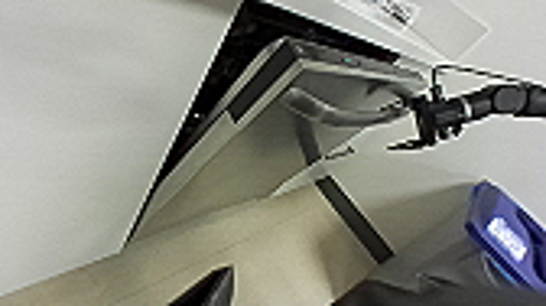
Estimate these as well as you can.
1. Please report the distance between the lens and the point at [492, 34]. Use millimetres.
Roughly 1095 millimeters
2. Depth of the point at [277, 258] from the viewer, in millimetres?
Roughly 1200 millimeters
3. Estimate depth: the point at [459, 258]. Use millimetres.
Roughly 830 millimeters
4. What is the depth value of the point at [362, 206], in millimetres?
Roughly 1523 millimeters
